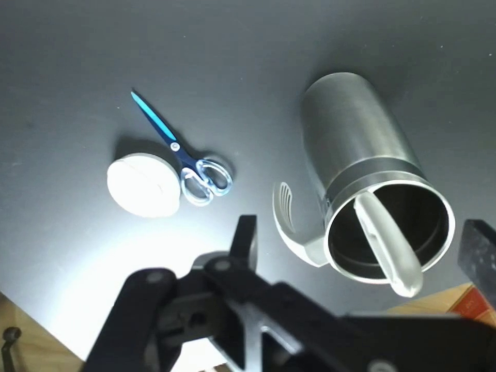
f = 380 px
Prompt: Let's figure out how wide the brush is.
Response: Approx. 0.018 metres

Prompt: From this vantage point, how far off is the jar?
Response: Approx. 0.286 metres

